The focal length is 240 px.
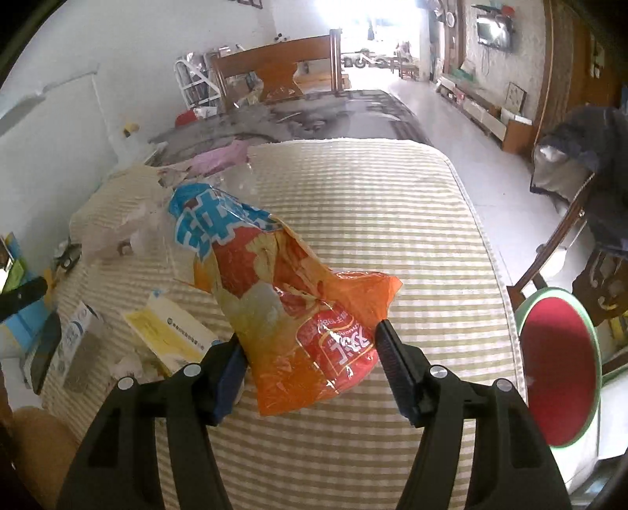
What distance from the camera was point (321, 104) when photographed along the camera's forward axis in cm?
51.0

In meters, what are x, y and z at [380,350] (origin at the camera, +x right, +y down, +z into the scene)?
(0.029, 0.038, 0.100)

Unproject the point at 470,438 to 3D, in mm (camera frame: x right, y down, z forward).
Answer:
(113, 126, 111)

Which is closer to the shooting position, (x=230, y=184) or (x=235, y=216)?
(x=235, y=216)

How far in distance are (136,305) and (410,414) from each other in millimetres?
295

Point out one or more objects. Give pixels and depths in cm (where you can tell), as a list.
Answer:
- checked tablecloth (393, 235): 23.2 cm
- green-rimmed red bin (557, 377)
- milk carton (75, 337)

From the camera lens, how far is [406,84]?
3068 millimetres

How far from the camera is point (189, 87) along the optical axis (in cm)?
83.0

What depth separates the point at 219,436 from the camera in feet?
0.468

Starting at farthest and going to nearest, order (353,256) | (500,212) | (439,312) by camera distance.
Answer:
(500,212)
(353,256)
(439,312)

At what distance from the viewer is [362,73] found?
3.572m

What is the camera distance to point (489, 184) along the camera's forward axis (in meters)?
1.369

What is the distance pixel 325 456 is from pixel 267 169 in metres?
0.356

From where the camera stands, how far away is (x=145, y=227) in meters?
0.249

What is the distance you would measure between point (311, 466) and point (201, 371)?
0.121m

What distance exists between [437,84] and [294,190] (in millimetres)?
4155

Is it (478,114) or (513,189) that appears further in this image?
(478,114)

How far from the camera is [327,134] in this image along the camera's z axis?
0.392 m
